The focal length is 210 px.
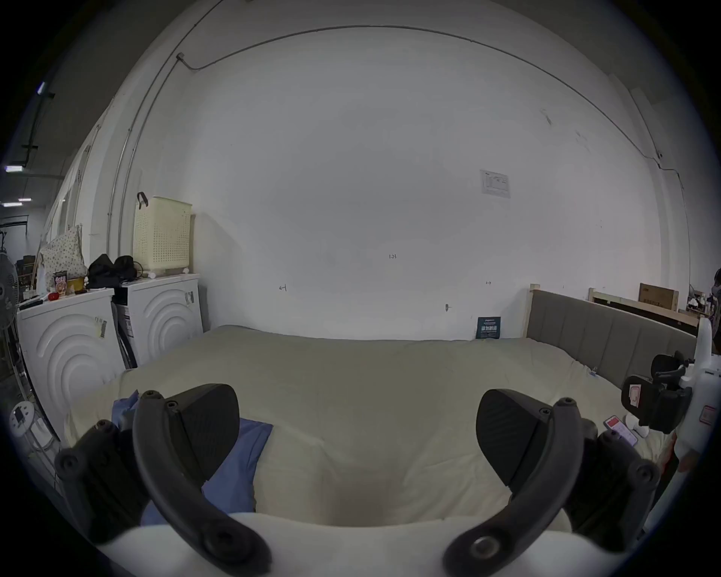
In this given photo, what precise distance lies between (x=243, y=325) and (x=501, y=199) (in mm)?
1862

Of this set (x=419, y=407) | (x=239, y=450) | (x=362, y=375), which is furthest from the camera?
(x=362, y=375)

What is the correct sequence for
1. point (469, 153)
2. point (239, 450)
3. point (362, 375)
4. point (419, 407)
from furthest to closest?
point (469, 153), point (362, 375), point (419, 407), point (239, 450)

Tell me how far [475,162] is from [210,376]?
5.759 feet

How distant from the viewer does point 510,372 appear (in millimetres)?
695

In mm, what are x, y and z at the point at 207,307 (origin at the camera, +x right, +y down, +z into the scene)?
(-1108, 127, 1278)

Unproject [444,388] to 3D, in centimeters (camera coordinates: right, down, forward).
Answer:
(29.2, 34.6, 66.0)

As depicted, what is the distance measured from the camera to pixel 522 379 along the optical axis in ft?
2.051

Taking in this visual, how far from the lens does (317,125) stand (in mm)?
1079

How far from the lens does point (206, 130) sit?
108.6 cm

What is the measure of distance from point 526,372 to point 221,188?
201.5 centimetres

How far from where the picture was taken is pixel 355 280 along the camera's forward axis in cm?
119.6

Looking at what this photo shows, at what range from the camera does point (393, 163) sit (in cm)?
109.7

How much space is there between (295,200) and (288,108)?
73.4 centimetres

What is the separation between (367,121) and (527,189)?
1.144 meters

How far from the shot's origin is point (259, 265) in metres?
1.218

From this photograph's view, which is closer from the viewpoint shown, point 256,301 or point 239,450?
point 239,450

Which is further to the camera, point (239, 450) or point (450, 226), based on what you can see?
point (450, 226)

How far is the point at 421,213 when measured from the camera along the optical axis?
1.128 m

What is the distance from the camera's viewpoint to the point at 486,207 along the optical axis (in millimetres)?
1093

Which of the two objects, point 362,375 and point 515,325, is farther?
point 515,325

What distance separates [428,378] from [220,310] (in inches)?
53.32

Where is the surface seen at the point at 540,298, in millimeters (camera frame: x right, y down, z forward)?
(1080, 57, 986)
